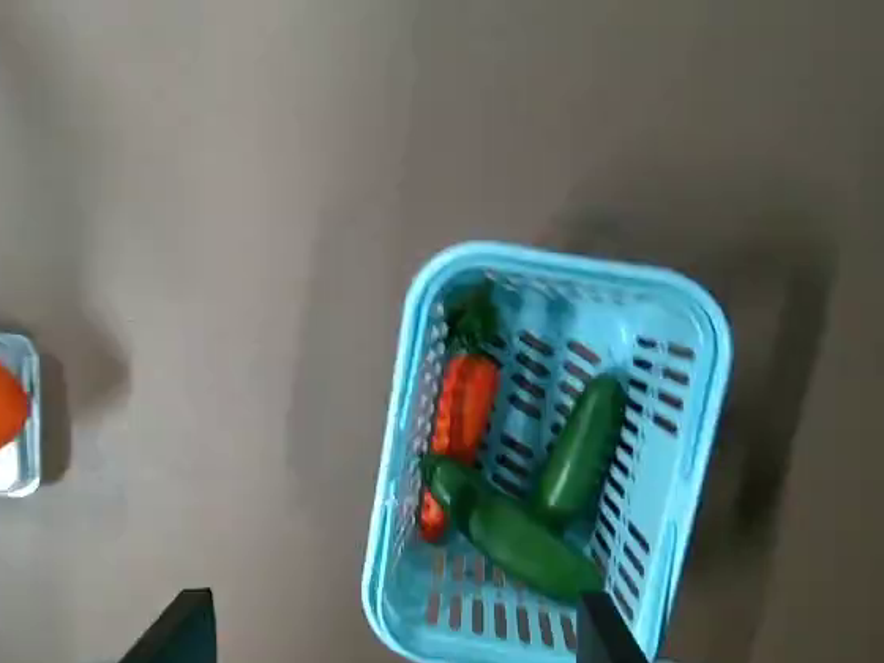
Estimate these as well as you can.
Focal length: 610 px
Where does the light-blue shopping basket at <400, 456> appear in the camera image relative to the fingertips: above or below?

Above.

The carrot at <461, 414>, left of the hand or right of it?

Right.

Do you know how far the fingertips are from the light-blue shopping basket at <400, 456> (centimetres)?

Around 24.4 cm.

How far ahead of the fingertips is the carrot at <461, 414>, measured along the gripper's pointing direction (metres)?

Around 0.341 m.

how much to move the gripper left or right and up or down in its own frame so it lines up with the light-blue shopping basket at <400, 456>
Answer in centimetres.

1.4 cm left and 2.3 cm down.

